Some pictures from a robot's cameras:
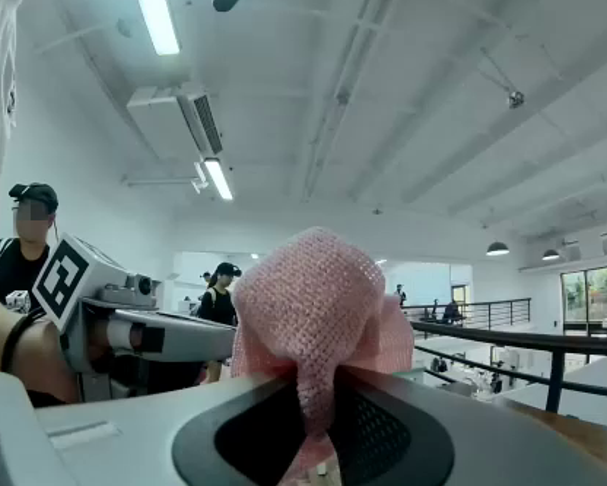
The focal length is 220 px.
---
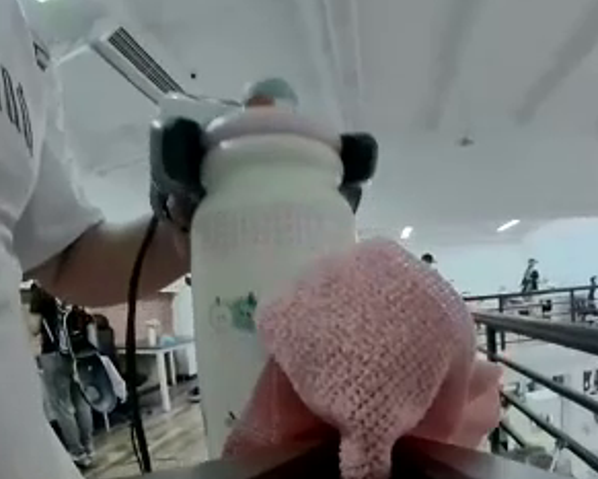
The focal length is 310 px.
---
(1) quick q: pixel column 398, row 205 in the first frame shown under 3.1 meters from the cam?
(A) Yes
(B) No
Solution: (B)
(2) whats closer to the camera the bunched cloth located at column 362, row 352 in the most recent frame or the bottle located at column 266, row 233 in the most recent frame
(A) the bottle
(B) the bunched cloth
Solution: (B)
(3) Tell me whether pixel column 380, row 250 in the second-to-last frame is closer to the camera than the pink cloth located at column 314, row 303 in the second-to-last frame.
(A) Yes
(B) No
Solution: (B)
